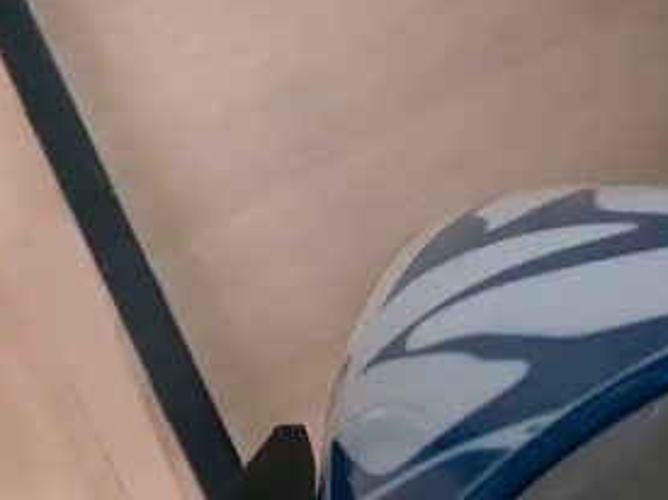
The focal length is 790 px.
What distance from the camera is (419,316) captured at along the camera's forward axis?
0.328 feet

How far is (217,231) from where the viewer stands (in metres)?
0.20

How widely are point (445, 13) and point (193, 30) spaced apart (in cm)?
6.4

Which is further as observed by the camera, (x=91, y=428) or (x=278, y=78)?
(x=91, y=428)

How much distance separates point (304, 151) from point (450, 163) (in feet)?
0.12

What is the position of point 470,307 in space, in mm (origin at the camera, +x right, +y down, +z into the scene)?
(15, 7, 92)

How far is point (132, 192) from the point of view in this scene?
0.20 meters

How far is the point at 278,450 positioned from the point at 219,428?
0.255 feet

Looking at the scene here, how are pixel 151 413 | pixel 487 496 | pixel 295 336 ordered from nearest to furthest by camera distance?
pixel 487 496 < pixel 295 336 < pixel 151 413

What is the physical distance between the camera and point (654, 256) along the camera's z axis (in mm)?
81

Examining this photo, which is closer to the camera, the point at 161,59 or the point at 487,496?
the point at 487,496

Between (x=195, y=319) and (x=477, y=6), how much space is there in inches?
4.11

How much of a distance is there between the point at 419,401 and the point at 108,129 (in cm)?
15.0

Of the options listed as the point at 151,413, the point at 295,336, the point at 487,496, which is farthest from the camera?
the point at 151,413

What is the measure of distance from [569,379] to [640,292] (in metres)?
0.01

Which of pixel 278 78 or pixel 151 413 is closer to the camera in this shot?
pixel 278 78

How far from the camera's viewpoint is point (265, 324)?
199mm

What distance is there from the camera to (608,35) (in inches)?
7.90

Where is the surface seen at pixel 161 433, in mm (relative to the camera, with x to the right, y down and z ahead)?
(-77, 82, 342)

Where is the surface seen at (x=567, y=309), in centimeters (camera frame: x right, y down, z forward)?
(2.2, 0.6, 7.9)

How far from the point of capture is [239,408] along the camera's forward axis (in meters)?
0.20

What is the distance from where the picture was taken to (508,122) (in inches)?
7.89

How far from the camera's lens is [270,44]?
0.677 feet
